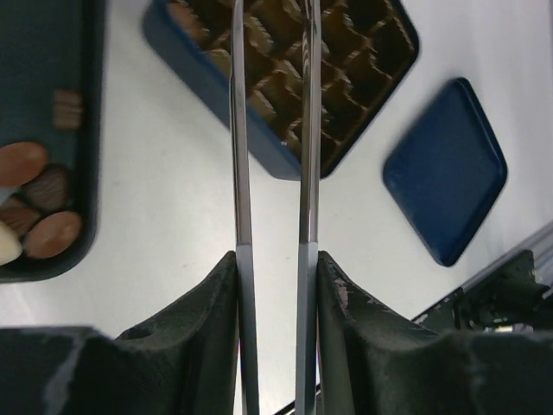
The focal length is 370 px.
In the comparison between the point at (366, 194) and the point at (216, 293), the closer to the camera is the point at (216, 293).
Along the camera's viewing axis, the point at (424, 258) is 47.2 cm out.
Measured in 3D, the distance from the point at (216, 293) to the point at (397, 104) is 38.5 cm.
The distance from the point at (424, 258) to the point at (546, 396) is 47.5 cm.
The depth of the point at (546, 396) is 3.0 cm.
